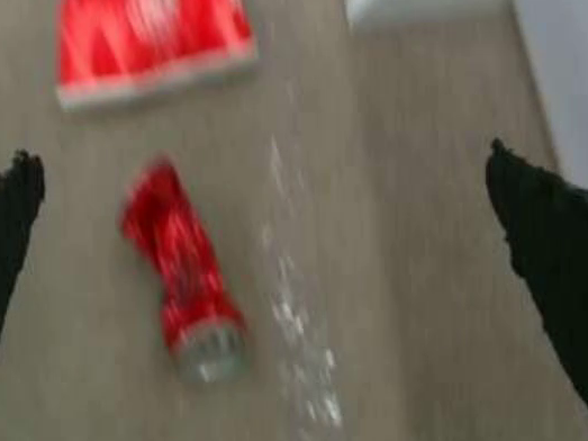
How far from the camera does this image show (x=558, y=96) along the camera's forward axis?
431 millimetres

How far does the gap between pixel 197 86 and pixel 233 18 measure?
5.0 centimetres

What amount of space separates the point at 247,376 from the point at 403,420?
10.6 cm

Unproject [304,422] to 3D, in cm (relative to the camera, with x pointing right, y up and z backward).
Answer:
(0.6, -10.1, -37.8)

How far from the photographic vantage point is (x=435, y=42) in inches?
18.20

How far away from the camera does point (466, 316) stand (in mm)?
406

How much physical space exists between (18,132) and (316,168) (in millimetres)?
239

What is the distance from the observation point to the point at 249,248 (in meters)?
0.405

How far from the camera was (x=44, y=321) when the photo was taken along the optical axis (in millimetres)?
379

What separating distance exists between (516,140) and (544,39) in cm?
6.0

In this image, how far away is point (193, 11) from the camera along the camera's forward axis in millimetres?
419

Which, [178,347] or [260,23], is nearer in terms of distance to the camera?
[178,347]

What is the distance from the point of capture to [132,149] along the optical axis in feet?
1.372

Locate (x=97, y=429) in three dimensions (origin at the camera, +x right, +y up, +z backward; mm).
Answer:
(-134, -106, -365)

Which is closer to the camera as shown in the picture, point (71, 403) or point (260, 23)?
point (71, 403)

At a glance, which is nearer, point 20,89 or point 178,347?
point 178,347

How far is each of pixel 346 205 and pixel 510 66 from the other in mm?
164

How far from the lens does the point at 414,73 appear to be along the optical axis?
0.453 m

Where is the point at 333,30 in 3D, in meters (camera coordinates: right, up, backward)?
(0.032, 0.120, -0.459)

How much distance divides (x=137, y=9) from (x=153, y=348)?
19.5 cm

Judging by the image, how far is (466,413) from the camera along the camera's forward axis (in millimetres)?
389
